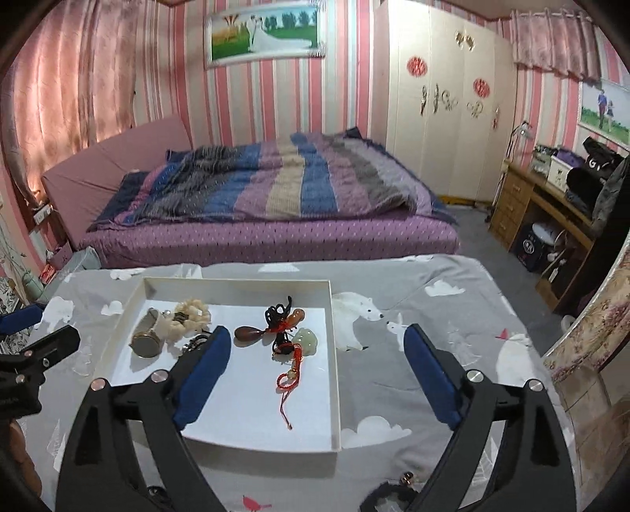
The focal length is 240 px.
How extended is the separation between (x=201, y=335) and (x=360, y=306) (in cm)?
23.6

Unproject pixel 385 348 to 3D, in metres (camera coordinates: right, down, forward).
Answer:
(0.092, 0.120, 0.299)

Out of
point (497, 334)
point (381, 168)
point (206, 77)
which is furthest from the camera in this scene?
point (206, 77)

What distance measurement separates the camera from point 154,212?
1.112 m

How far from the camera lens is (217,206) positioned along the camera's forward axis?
1.108 meters

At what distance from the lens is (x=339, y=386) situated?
10.32 inches

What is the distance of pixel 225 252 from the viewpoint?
3.403ft

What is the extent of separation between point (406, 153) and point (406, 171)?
0.800 metres

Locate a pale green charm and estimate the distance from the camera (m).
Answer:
[306,337], 0.305 m

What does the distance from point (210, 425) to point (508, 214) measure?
2458mm

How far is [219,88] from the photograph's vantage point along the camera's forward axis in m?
2.103

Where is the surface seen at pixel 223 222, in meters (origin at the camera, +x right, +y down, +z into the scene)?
(-0.434, -0.170, 1.070)

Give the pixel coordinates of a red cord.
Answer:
(284, 380)

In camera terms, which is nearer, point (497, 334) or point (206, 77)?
point (497, 334)

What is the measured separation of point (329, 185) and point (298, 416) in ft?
3.772

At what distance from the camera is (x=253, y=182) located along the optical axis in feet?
4.379

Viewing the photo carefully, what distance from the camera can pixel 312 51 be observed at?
1889 millimetres

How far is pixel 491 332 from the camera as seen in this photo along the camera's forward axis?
0.995 feet

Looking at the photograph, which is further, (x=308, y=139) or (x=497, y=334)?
(x=308, y=139)
